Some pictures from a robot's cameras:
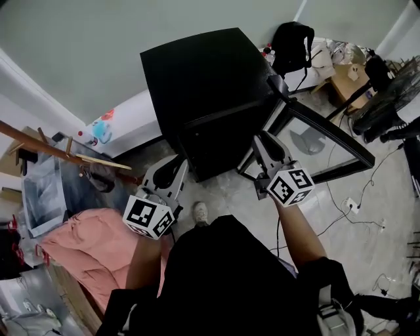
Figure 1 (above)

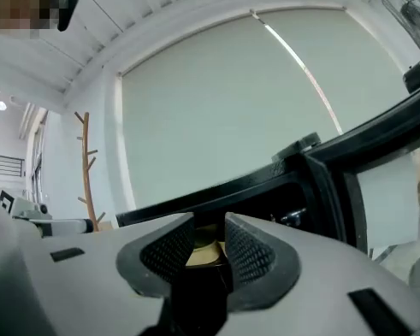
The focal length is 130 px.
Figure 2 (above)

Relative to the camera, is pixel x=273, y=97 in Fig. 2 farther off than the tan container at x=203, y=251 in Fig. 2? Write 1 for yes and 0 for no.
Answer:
1
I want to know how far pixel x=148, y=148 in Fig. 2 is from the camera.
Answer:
Roughly 102.1 cm from the viewpoint.
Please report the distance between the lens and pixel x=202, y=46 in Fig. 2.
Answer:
It's 92.6 cm away.
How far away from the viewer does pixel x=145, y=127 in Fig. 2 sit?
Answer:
I'd say 103.3 cm.
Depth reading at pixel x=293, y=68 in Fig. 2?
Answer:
Depth: 75.6 cm.
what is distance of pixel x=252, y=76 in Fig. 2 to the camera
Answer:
The depth is 83.4 cm.
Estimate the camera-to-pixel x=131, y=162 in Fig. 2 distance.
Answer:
That's 105.8 cm.
